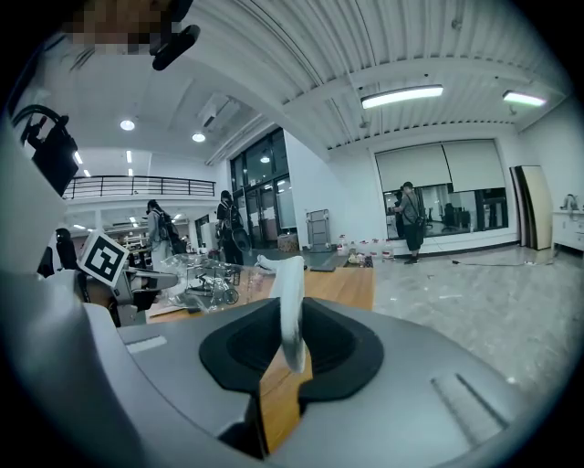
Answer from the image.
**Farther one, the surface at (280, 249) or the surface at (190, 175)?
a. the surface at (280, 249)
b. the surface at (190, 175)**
b

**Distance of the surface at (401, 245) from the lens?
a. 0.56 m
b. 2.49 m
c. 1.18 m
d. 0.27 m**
b

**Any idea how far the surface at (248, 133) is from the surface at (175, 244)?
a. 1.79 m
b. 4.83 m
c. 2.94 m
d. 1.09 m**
b

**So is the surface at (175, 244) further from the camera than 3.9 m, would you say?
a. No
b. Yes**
a

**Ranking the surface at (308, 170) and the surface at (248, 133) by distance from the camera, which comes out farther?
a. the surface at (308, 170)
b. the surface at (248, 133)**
b

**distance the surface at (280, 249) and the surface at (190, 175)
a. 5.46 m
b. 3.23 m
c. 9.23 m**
a

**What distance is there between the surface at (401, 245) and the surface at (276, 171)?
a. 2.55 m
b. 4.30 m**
b

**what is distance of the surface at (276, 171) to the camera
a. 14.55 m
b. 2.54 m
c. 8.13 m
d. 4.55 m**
d

